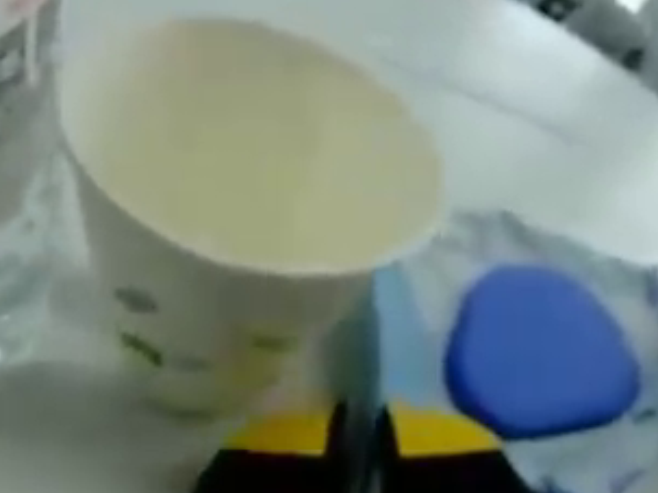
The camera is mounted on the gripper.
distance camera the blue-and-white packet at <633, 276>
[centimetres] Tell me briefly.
21.0 centimetres or so.
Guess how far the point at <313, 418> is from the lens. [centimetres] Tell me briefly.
Roughly 10.5 centimetres.
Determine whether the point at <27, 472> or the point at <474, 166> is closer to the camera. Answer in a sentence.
Pretty sure it's the point at <27, 472>.
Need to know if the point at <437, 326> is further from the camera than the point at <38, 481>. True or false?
true
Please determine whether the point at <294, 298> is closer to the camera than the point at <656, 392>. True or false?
true
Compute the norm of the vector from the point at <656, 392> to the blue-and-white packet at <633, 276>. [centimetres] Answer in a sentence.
It's about 6.6 centimetres.
